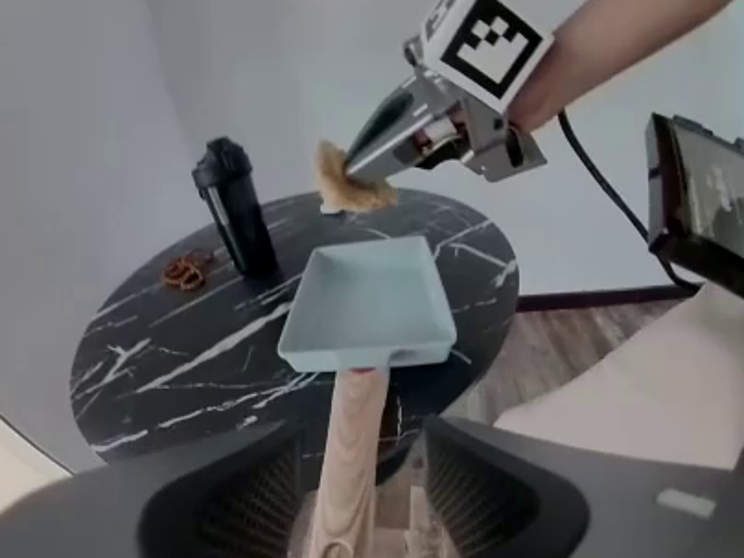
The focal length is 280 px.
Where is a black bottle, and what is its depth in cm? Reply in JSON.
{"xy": [231, 207], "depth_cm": 37.7}
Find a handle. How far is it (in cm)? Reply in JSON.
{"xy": [348, 494], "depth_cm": 14.7}
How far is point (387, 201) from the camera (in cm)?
26.5
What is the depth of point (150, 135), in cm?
89.6
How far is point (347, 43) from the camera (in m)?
0.730
